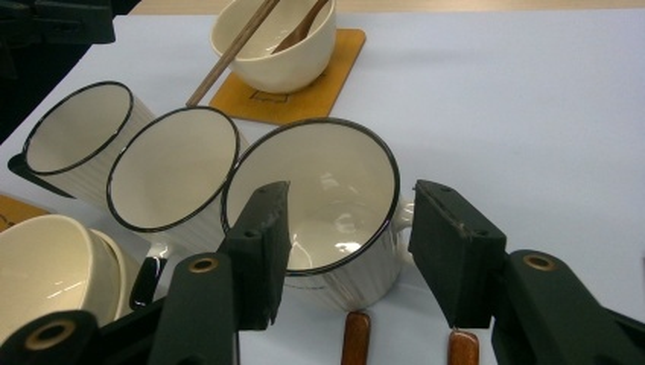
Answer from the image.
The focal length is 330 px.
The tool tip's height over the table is 5.1 inches.
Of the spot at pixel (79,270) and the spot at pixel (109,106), the spot at pixel (109,106) is higher.
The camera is 9.0 inches above the table.
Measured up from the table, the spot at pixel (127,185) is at 3.3 inches.
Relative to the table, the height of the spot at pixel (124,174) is 3.5 inches.
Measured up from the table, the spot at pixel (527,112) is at 0.0 inches.
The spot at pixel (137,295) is 3.2 inches above the table.
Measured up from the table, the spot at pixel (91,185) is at 3.0 inches.
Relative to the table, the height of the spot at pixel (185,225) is 3.6 inches.
